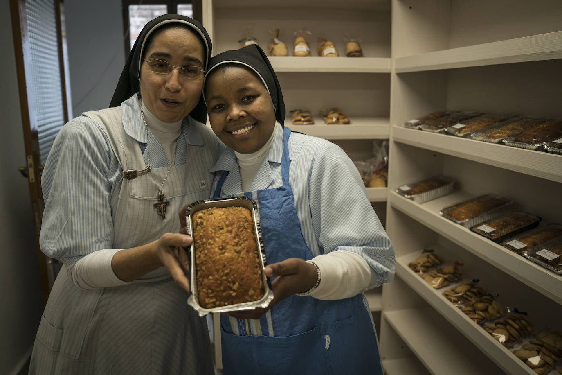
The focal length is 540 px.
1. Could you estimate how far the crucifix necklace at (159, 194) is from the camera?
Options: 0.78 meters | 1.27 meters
1.27 meters
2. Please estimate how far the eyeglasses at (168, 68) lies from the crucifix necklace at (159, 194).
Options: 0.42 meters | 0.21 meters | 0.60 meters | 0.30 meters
0.30 meters
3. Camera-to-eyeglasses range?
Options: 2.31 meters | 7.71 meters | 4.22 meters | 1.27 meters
1.27 meters
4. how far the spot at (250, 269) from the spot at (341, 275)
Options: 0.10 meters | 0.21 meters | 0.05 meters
0.21 meters
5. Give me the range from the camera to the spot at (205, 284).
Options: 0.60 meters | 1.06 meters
1.06 meters
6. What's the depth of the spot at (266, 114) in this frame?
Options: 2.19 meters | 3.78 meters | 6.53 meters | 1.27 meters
1.27 meters
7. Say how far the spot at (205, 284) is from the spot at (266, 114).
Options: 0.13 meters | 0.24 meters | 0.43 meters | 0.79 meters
0.43 meters
